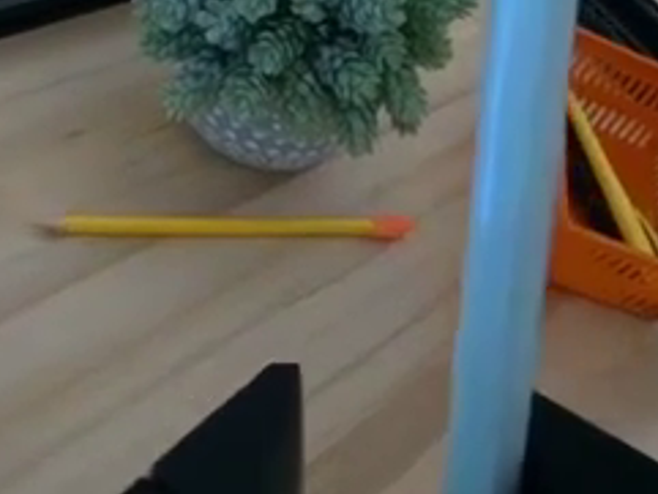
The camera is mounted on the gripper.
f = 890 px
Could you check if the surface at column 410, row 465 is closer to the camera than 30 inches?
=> Yes
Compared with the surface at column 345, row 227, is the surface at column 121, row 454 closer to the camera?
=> Yes
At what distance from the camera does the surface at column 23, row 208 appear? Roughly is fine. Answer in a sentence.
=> Along the camera's viewing axis, the surface at column 23, row 208 is 15 inches out.
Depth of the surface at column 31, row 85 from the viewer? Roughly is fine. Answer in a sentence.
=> The distance from the camera to the surface at column 31, row 85 is 16 inches.
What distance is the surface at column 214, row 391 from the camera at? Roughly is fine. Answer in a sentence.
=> The estimated depth of the surface at column 214, row 391 from the camera is 14 inches.
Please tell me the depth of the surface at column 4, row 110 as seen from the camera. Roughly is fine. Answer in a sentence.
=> From the lens, the surface at column 4, row 110 is about 16 inches away.
